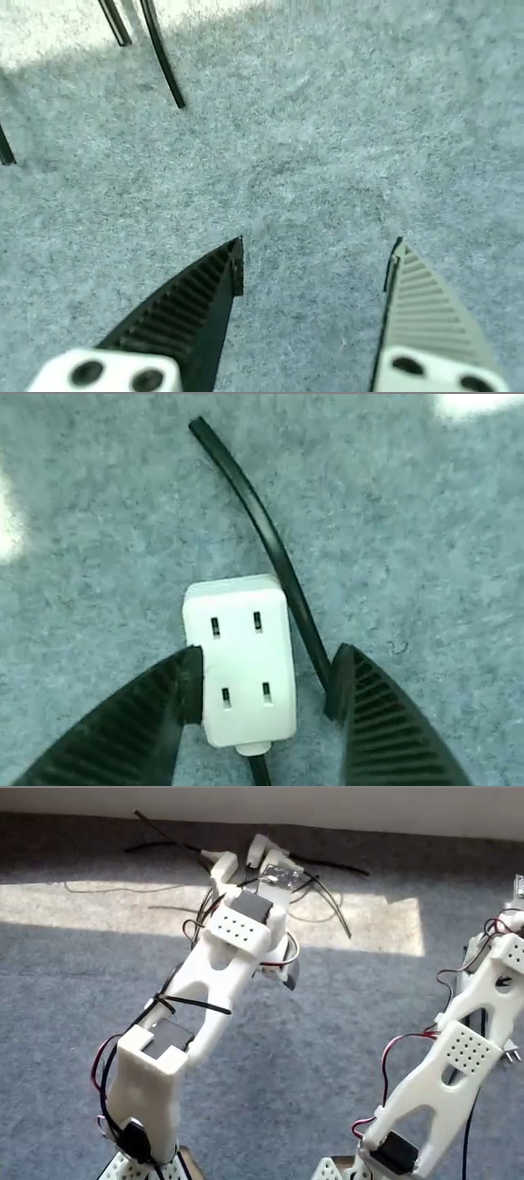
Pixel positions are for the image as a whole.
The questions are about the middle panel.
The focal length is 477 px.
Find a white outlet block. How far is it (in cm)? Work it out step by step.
Position in the image: (236, 625)
Endpoints: (230, 579), (254, 754)
Span in the image = √((254 - 230)² + (754 - 579)²) = 177 px
True span ≈ 5.7 cm
Distance from the camera = focal length × true span / span in the image = 477 × 5.7 / 177 = 15.4 cm
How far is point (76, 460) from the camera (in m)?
0.15
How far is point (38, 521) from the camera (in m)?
0.15
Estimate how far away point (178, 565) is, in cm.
15.9
